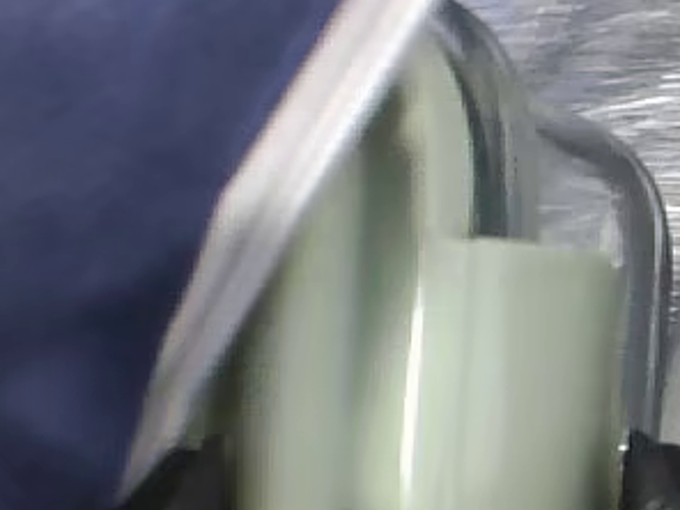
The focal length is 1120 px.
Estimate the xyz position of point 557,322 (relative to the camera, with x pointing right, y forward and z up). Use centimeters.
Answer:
(2.0, 10.2, -0.6)

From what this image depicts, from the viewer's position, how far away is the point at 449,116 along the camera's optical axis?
4.04 inches

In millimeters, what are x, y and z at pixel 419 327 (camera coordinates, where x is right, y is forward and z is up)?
(7, 100, -6)

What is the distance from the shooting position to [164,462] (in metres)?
0.112

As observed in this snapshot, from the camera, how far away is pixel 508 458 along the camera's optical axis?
9.9 centimetres

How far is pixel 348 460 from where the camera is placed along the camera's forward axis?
0.336 ft

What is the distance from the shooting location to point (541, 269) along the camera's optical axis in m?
0.101

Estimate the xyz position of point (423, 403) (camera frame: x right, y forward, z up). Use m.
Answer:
(0.007, 0.099, -0.013)

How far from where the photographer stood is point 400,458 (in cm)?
9.9

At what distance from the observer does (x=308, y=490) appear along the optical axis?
0.103m

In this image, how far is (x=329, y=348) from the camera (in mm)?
104

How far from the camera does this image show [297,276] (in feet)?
0.346
